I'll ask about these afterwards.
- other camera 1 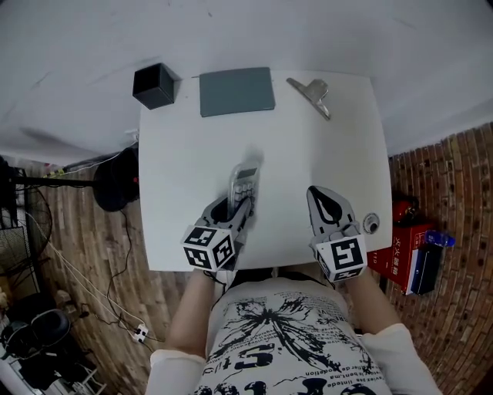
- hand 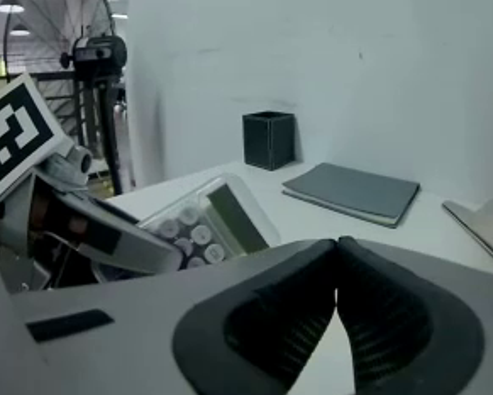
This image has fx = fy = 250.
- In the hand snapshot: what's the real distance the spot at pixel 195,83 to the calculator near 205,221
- 84.5 centimeters
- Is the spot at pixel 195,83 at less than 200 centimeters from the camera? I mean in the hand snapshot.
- Yes
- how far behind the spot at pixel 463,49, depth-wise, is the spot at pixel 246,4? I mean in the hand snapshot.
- 34.7 centimeters
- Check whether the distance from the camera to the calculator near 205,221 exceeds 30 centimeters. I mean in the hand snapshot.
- No
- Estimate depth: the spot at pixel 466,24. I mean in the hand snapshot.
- 24.6 centimeters
